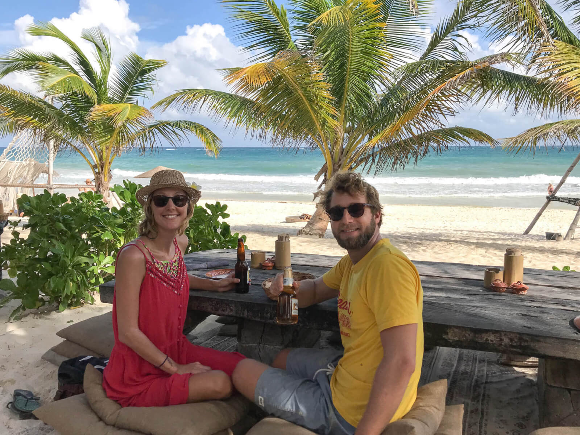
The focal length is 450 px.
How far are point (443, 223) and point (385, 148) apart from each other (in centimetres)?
524

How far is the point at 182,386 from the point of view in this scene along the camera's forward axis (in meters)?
2.17

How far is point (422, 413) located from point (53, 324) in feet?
12.1

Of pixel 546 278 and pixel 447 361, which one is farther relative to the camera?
pixel 447 361

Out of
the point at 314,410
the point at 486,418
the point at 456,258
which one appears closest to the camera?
the point at 314,410

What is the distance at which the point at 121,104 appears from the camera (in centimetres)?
809

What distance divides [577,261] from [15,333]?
836 centimetres

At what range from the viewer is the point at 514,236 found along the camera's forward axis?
35.8 feet

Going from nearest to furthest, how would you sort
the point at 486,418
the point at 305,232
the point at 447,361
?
the point at 486,418 → the point at 447,361 → the point at 305,232

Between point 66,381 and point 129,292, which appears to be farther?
point 66,381

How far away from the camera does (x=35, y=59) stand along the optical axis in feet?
28.4

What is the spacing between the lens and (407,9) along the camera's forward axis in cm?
869

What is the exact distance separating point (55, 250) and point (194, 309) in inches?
87.6

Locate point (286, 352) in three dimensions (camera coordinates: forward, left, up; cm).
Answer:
(245, 2, -74)

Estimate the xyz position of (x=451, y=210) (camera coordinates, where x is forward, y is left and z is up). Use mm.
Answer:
(16922, -6091, 281)

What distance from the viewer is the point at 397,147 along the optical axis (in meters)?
8.79

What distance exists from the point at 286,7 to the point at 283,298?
7.98m

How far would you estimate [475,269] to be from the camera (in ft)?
10.8

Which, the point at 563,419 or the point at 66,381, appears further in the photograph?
the point at 66,381

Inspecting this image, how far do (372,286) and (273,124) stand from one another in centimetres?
738

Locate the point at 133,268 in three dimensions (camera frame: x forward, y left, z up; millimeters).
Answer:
(2115, 739, -241)

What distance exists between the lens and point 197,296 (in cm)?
260

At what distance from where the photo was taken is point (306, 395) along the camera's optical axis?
202cm
